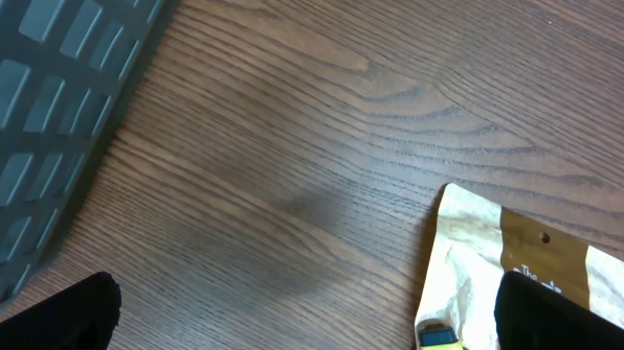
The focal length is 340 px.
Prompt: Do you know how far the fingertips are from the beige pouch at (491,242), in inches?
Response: The gap is 7.2 in.

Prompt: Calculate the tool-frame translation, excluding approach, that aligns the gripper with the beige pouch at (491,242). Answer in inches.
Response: It's 5.0 in to the right and 2.7 in down.

